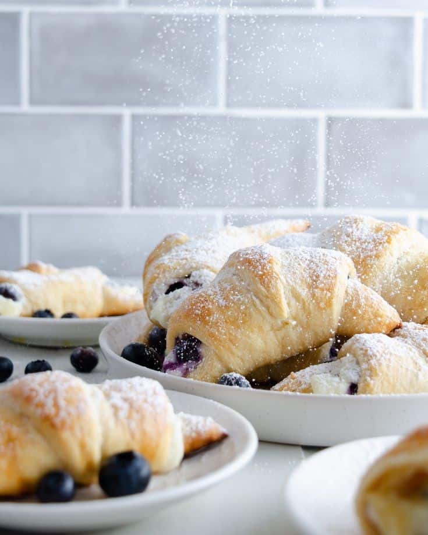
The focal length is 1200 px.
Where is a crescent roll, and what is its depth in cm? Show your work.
Pixel: (271, 311)
Edge pixels: (166, 340), (365, 286)
Span in pixels = sqrt((365 - 166)**2 + (340 - 286)**2) = 206 px
Real span ~ 8.6 cm
Distance = focal length * real span / span in pixels = 1200 * 8.6 / 206 = 50.1 cm
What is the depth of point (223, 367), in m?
0.496
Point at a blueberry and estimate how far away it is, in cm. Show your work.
Pixel: (124, 474)
Edge pixels: (99, 483), (149, 466)
Span in pixels = sqrt((149 - 99)**2 + (483 - 466)**2) = 53 px
Real span ~ 1.7 cm
Distance = focal length * real span / span in pixels = 1200 * 1.7 / 53 = 38.5 cm
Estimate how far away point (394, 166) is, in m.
1.023
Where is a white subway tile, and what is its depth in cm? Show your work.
Pixel: (223, 161)
Edge pixels: (133, 161), (316, 163)
Span in pixels = sqrt((316 - 133)**2 + (163 - 161)**2) = 183 px
Real span ~ 15.6 cm
Distance = focal length * real span / span in pixels = 1200 * 15.6 / 183 = 102.3 cm
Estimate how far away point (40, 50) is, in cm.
101.8
